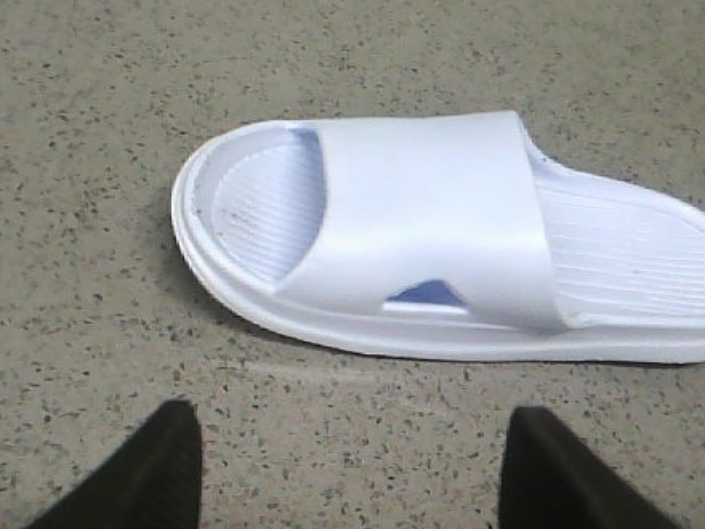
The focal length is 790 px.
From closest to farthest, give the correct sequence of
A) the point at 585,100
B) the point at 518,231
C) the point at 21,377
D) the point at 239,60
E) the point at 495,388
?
the point at 21,377, the point at 518,231, the point at 495,388, the point at 239,60, the point at 585,100

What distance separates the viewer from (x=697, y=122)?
0.432 meters

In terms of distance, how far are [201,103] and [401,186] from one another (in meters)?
0.108

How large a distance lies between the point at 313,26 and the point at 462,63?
7.9 centimetres

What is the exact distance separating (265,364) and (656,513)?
0.195 m

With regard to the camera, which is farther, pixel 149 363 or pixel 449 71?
pixel 449 71

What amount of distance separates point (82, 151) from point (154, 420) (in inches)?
8.65

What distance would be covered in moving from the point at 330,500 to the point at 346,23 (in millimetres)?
239

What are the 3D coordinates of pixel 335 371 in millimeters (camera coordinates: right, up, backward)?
(-6, -37, -279)

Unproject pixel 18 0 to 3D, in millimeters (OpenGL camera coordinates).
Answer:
(-141, 111, -334)

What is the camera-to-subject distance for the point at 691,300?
0.313 m

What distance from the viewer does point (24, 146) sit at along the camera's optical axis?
293mm

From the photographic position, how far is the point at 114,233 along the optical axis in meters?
0.283

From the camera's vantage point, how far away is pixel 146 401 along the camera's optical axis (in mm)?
252

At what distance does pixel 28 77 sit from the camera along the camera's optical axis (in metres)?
0.311

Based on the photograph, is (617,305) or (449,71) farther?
(449,71)

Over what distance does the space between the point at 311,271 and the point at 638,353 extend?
13.8 cm

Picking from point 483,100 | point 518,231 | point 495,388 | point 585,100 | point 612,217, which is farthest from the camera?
point 585,100

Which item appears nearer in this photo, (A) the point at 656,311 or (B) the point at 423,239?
(B) the point at 423,239

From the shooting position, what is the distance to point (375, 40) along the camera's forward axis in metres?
0.389

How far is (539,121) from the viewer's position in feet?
1.283

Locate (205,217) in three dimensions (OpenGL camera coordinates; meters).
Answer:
(-0.048, 0.016, -0.260)

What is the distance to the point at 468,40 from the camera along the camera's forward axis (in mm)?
412
